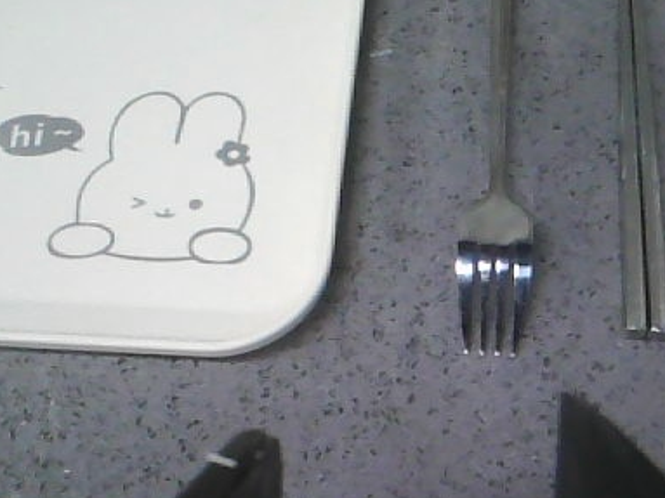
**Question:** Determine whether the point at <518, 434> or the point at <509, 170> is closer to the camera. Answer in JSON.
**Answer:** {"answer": "point at <518, 434>"}

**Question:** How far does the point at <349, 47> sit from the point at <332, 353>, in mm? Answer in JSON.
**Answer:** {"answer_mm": 116}

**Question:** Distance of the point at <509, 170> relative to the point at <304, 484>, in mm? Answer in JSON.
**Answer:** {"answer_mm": 126}

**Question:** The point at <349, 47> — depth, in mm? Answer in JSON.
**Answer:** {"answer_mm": 312}

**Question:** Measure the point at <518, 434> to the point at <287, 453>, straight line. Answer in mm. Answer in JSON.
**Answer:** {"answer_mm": 67}

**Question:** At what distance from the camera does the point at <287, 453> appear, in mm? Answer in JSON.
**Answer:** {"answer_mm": 251}

